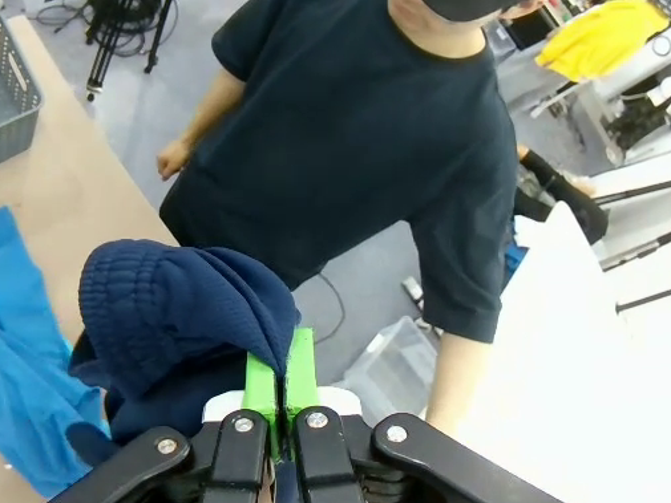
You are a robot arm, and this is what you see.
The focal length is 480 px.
For this image, determine the depth of the spot at pixel [235, 44].
(A) 1.2 m
(B) 0.6 m
(C) 0.4 m
(D) 0.2 m
B
Estimate depth: the spot at pixel [646, 283].
(A) 10.1 m
(B) 2.4 m
(C) 4.9 m
B
What's the range from the camera to the spot at pixel [532, 52]?
(A) 2.3 m
(B) 1.5 m
A
Distance of the spot at pixel [646, 283] relative to the spot at pixel [67, 466]?
(A) 2.9 m
(B) 6.0 m
(C) 4.2 m
A
What's the depth to the spot at pixel [586, 292]?
(A) 11.7 m
(B) 3.0 m
(C) 5.9 m
(D) 1.5 m
D
